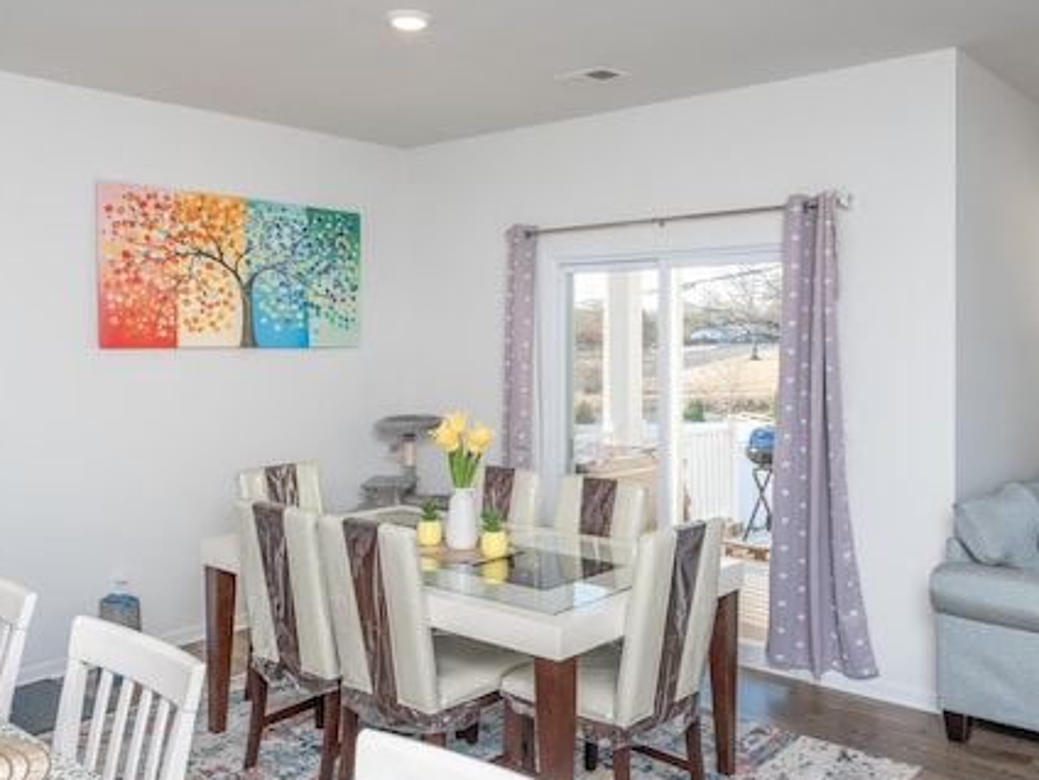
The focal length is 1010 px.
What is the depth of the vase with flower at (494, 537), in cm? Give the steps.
Opposite edges: (494, 508), (494, 560)
True size ~ 17.8 cm
Size in pixels = 560 - 508 = 52 px
Depth = focal length * true size / size in pixels = 1010 * 17.8 / 52 = 345.7 cm
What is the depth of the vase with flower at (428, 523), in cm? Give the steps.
Opposite edges: (428, 499), (430, 548)
True size ~ 17.7 cm
Size in pixels = sqrt((430 - 428)**2 + (548 - 499)**2) = 49 px
Depth = focal length * true size / size in pixels = 1010 * 17.7 / 49 = 364.8 cm
